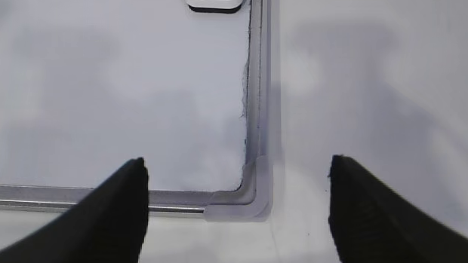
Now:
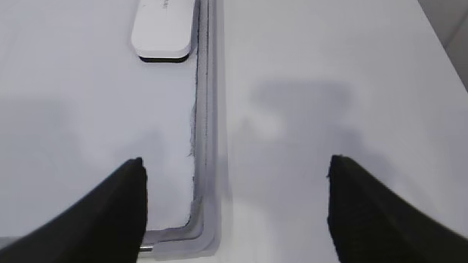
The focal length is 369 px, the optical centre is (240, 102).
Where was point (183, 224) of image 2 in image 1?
[235, 188]
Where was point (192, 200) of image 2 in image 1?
[244, 163]
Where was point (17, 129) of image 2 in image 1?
[68, 80]
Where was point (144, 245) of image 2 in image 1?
[196, 206]
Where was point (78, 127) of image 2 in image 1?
[127, 81]
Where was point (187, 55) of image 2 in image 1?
[239, 5]
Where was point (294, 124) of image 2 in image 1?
[355, 87]
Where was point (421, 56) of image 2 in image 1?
out of view
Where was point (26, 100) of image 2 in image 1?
[75, 50]
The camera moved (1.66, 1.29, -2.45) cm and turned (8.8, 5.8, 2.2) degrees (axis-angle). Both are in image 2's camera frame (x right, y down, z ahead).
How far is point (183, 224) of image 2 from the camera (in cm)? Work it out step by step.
In image 1: (235, 188)
Lens distortion: small
Without the rotation = (235, 188) rotated by (-8.8, -5.8, -2.2) degrees = (201, 252)
Parallax in y = 252 − 224 = 28 px
Pixels from centre = 252 − 102 = 150 px
Depth = (focal length × move down − pixels from centre × move ahead) ÷ parallax = (369 × 1.29 − 150 × (-2.45)) ÷ 28 = (476.01 − (-367.5)) ÷ 28 = 843.51 ÷ 28 = 30.1 cm
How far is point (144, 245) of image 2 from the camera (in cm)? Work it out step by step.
In image 1: (196, 206)
Lens distortion: small
Without the rotation = (196, 206) rotated by (-8.8, -5.8, -2.2) degrees = (159, 276)
Parallax in y = 276 − 245 = 31 px
Pixels from centre = 276 − 102 = 174 px
Depth = (focal length × move down − pixels from centre × move ahead) ÷ parallax = (369 × 1.29 − 174 × (-2.45)) ÷ 31 = (476.01 − (-426.3)) ÷ 31 = 902.31 ÷ 31 = 29.1 cm
